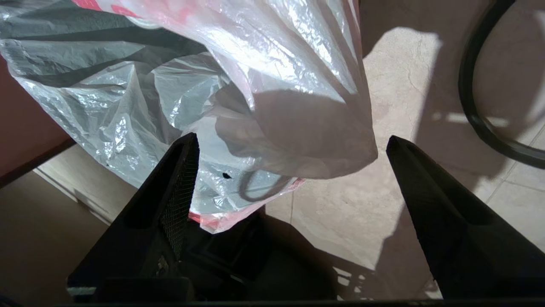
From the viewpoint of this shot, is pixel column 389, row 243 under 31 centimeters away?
no
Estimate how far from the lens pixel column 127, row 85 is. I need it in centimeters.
22.8 centimeters
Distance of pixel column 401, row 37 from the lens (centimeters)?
32.8 centimeters
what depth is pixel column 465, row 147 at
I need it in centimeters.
37.0 centimeters
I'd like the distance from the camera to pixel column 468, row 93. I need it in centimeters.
31.7 centimeters
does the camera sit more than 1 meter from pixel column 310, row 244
no
